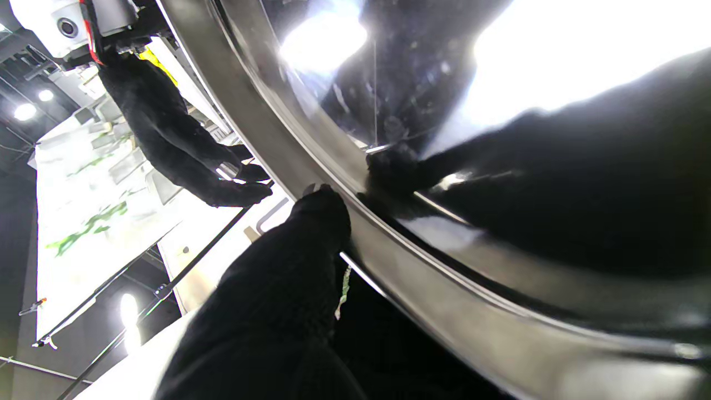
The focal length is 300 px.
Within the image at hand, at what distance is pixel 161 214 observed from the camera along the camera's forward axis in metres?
1.42

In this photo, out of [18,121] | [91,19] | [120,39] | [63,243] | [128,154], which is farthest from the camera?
[18,121]

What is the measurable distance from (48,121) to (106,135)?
3.83 meters

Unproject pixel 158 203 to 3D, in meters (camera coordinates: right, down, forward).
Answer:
(-0.934, -0.044, 1.477)

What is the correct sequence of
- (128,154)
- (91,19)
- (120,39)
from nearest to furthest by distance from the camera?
1. (91,19)
2. (120,39)
3. (128,154)

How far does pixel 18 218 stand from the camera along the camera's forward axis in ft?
11.91

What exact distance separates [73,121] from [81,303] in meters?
2.09

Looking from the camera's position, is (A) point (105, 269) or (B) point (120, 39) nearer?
(B) point (120, 39)

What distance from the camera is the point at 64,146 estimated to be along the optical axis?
7.375 feet

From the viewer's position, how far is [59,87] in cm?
465.8

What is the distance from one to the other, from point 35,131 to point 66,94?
29.63 inches

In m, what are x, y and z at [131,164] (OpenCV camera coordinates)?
(-1.293, -0.285, 1.796)

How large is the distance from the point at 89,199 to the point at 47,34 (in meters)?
1.93

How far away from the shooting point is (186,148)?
0.27 m

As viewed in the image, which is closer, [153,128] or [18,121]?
[153,128]

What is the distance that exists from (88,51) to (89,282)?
1.47m

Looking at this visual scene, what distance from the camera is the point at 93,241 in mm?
1464

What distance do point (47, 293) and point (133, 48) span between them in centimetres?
169.2

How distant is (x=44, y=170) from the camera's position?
6.894 feet

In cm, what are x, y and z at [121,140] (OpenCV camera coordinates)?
(-152.8, -48.3, 202.6)

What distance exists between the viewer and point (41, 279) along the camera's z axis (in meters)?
1.42

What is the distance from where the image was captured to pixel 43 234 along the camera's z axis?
64.33 inches

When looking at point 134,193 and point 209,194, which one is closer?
point 209,194
